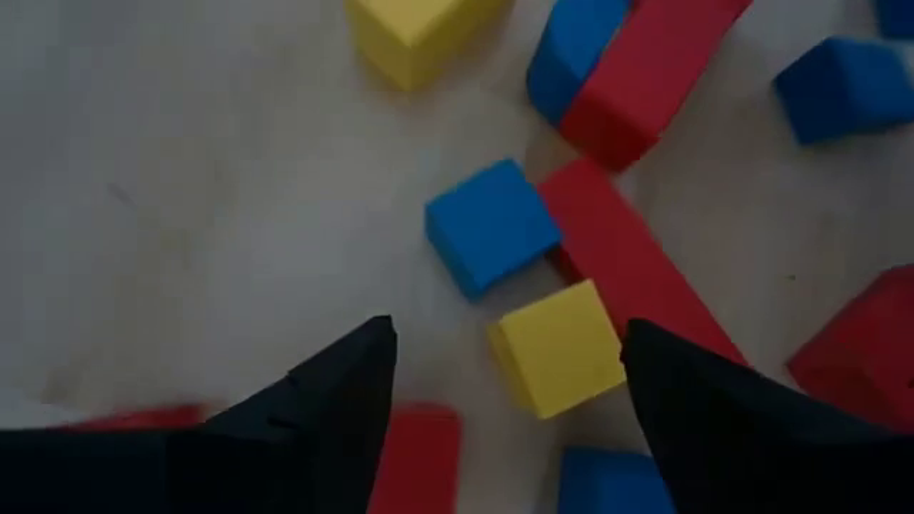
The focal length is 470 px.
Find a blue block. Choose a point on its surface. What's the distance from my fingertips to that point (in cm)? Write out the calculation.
Where the fingertips would meet: pixel (504, 337), depth ≈ 10.9 cm
Blue block: pixel (490, 226), depth ≈ 13.3 cm
Forward = object depth - fingertip depth = 13.3 - 10.9 = 2.4 cm
Right of the fingertips ≈ -0.2 cm
Down from the fingertips ≈ -2.8 cm
Distance = √(forward² + right² + down²) = √(2.4² + (-0.2)² + (-2.8)²) = 3.7 cm
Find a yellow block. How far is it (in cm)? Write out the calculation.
Position in the image: (557, 347)
Edges: (536, 303), (582, 401)
Span in pixels = √((582 - 536)² + (401 - 303)²) = 108 px
True span ≈ 3.0 cm
Distance from the camera = focal length · true span / span in pixels = 470 · 3.0 / 108 = 13.1 cm
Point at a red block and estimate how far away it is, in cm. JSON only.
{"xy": [610, 252], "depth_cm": 15.1}
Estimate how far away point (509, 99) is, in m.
0.174
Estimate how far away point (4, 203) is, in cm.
14.8
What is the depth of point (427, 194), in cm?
16.4
